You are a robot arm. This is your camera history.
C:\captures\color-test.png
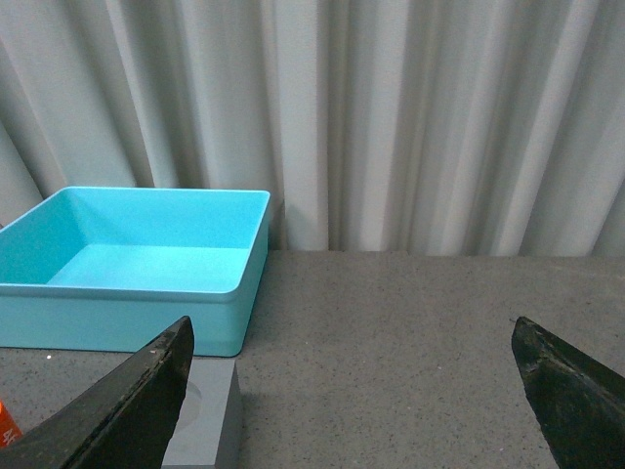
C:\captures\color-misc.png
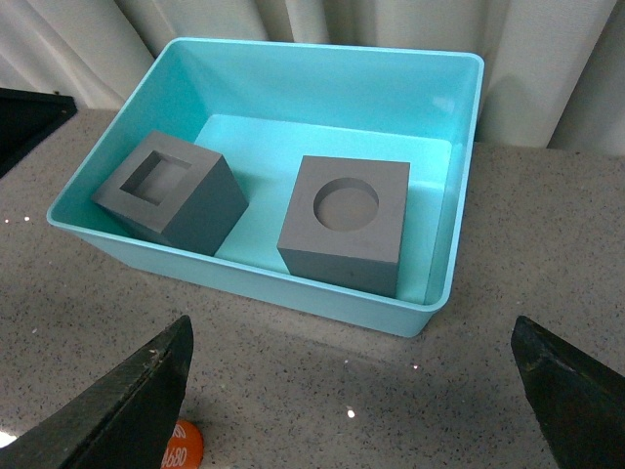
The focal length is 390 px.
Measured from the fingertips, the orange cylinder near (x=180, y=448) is 243 mm away.
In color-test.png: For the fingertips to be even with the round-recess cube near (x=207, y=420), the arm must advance 103 mm.
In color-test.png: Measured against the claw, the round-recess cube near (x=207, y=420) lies left.
